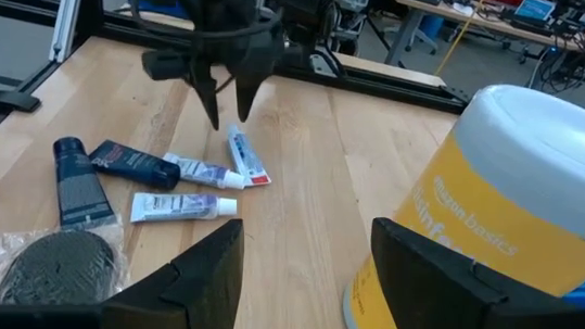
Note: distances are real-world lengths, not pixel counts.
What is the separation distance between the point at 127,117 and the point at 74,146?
108 mm

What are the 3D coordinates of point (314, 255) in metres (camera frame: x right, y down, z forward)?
(0.021, 0.092, 0.354)

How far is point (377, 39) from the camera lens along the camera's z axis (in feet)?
11.76

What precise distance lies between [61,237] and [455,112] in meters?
0.70

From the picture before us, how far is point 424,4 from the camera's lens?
81.66 inches

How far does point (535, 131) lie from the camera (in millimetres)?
178

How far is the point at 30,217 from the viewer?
296 mm

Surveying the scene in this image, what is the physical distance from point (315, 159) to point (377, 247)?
1.248ft

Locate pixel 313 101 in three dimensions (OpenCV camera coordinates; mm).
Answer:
(34, -107, 607)

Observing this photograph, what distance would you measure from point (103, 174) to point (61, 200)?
5.9 cm

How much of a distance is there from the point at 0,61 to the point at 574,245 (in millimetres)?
2468

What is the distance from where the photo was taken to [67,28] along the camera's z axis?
50.0 centimetres

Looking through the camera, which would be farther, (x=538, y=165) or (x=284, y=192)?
(x=284, y=192)

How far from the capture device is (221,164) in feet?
1.38

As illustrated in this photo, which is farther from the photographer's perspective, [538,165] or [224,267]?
[538,165]

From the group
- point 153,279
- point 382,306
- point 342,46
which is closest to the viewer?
point 153,279

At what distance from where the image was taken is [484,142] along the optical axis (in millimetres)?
186

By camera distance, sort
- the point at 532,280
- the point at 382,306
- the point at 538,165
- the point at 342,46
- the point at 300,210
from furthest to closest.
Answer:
the point at 342,46 > the point at 300,210 > the point at 382,306 > the point at 532,280 > the point at 538,165

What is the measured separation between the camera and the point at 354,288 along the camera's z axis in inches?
12.01

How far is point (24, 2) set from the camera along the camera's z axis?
0.57m

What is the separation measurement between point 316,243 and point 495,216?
20.7 centimetres

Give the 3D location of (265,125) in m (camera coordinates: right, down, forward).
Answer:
(-0.040, -0.057, 0.512)

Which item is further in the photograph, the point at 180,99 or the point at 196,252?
the point at 180,99
